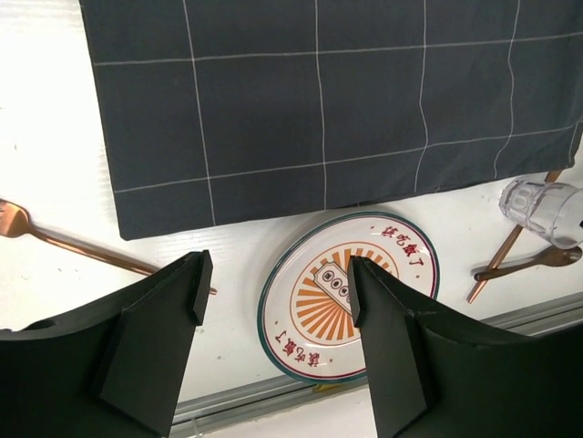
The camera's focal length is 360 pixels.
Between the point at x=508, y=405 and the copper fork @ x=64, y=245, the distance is 31cm.
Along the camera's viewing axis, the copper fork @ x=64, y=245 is 28cm out.
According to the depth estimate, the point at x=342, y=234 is 35cm from the camera.
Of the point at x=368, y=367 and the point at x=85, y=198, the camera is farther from the point at x=85, y=198.
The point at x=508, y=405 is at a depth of 5cm.
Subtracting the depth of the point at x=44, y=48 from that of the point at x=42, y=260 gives 5cm.
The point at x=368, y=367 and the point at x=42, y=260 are 27cm apart.
